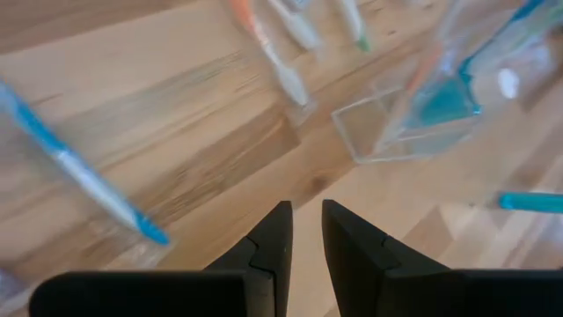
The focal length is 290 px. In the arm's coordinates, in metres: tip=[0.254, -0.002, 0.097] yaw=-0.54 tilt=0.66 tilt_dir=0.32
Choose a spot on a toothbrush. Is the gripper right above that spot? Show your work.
Toothbrush: pixel (106, 196)
Spot straight below the gripper: (227, 205)
Offset right in the image: about -0.078 m
Offset up in the image: about 0.007 m
Image right, in the arm's axes = (cos(yaw), sin(yaw)) = (cos(-0.54), sin(-0.54)) = (0.858, -0.514)
Image up, in the arm's axes = (-sin(yaw), cos(yaw)) = (0.514, 0.858)
Move = offset right * image right + offset up * image up = -0.078 * (0.858, -0.514) + 0.007 * (0.514, 0.858) = (-0.063, 0.046) m
Target = tip + move = (0.254, -0.002) + (-0.063, 0.046) = (0.191, 0.044) m
Distance to move = sqrt((-0.063)^2 + 0.046^2) = 0.078 m
Lined up (within 0.02 m)? 0.078 >= 0.02, so no
